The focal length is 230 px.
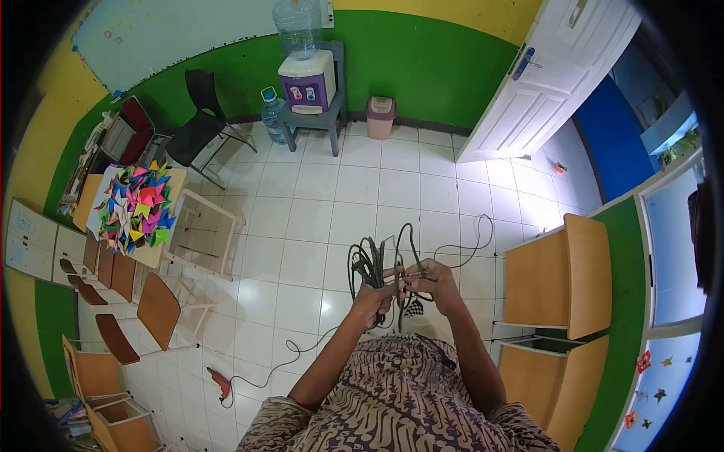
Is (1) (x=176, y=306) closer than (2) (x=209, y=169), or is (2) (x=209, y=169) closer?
(1) (x=176, y=306)

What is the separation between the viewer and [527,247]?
2.988 ft

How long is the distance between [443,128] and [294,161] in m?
1.266

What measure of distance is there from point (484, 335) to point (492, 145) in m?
1.408

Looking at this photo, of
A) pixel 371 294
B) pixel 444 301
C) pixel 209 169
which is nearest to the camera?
pixel 444 301

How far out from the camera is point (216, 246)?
5.065ft

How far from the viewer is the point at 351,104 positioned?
5.419 feet

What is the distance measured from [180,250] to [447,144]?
91.06 inches

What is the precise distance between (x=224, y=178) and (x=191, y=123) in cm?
58.1

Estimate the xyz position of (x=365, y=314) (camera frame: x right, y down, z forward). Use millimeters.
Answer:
(13, 161, 456)

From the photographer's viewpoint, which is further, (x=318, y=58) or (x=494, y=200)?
(x=494, y=200)

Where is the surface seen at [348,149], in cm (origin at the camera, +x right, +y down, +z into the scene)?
(-7.9, -66.5, 170.5)

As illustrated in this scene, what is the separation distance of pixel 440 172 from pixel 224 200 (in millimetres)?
1704

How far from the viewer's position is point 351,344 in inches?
17.63

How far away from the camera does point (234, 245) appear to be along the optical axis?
1.502 m

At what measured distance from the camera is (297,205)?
63.00 inches

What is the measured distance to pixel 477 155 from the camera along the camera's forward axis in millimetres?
1556

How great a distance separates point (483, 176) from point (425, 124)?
652 mm

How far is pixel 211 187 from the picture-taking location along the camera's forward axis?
1638mm

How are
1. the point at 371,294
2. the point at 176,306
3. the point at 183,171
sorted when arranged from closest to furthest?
the point at 371,294 < the point at 183,171 < the point at 176,306

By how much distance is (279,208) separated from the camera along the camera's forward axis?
159.1 cm

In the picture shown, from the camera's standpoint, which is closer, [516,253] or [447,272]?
[447,272]

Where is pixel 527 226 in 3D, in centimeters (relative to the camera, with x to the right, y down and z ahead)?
(138.1, -7.1, 153.3)
